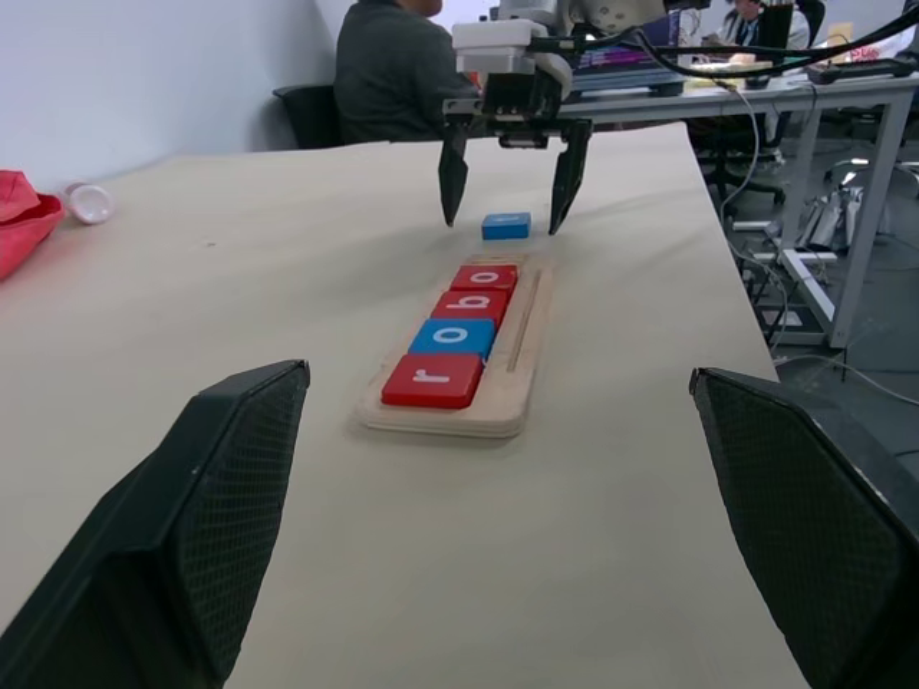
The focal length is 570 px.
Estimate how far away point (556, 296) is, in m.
0.288
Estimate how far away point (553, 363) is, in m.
0.234
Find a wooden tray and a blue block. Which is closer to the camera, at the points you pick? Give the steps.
Wooden tray: pixel (496, 415), depth ≈ 19.2 cm
Blue block: pixel (441, 336), depth ≈ 23.7 cm
Comparison: 19.2 < 23.7
Answer: wooden tray
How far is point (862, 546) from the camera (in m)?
0.060
